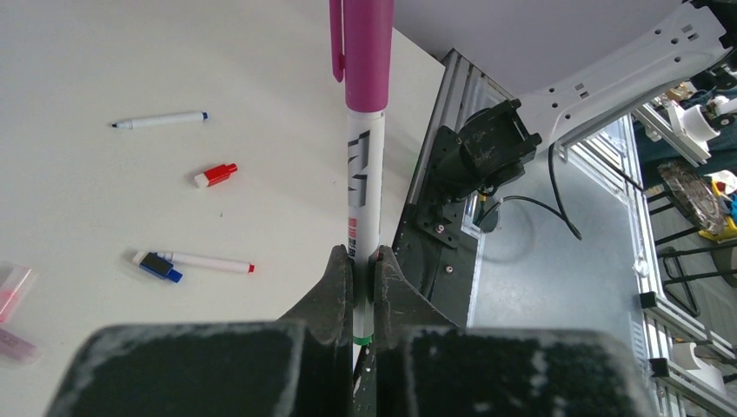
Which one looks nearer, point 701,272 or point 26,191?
point 26,191

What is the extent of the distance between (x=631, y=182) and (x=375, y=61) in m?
1.003

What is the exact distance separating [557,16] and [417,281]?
0.510 metres

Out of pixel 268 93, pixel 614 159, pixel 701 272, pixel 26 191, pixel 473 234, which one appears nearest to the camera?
pixel 26 191

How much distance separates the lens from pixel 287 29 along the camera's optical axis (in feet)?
1.689

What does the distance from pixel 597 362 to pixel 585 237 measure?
74.7 cm

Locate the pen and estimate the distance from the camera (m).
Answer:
(363, 182), 0.105 m

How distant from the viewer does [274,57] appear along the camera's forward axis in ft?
1.579

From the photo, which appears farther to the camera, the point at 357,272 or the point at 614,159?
the point at 614,159

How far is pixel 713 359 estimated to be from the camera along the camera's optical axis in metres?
0.722

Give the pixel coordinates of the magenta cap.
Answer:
(367, 52)

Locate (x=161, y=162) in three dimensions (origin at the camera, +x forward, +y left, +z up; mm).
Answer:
(357, 201, 46)

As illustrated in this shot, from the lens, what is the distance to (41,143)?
0.314 metres

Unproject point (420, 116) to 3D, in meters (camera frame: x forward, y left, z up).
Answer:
(0.586, -0.078, 0.146)

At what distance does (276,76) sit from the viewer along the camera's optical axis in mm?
471

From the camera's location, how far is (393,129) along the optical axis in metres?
0.542

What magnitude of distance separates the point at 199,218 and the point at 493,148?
0.318 metres

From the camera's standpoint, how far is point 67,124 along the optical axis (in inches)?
12.94

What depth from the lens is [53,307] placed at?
0.276m
